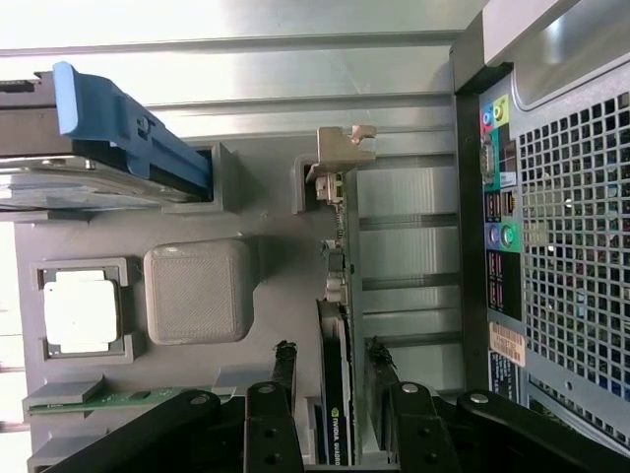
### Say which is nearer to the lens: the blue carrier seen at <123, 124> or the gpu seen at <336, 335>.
the blue carrier

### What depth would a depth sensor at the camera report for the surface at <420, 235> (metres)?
around 0.257 m

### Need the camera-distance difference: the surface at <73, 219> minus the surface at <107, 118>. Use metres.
around 0.129 m

